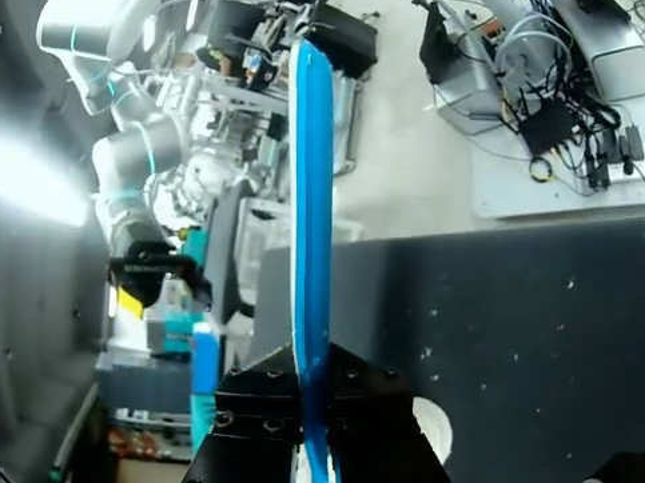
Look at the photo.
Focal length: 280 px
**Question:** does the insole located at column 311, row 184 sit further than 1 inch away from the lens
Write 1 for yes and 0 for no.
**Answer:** 1

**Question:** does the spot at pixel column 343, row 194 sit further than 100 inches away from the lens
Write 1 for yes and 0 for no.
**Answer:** 0

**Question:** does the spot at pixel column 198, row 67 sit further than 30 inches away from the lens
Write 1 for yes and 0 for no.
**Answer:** 1

